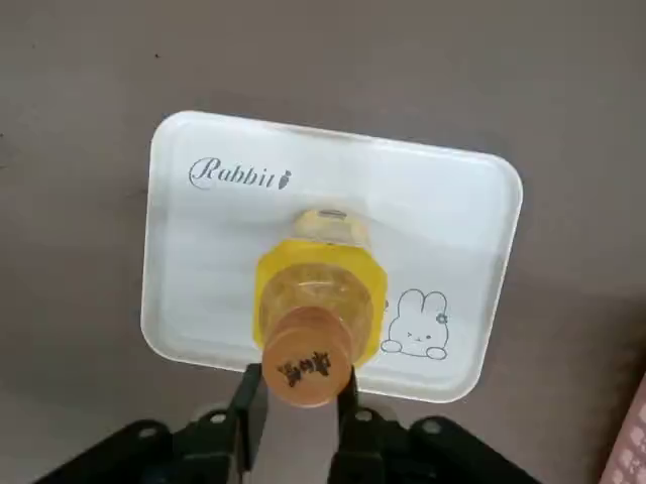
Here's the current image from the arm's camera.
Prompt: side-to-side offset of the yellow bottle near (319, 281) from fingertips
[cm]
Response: right by 0.7 cm

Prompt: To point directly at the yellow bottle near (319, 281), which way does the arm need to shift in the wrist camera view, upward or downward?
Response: up

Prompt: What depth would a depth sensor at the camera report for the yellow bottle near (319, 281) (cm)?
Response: 16.0 cm

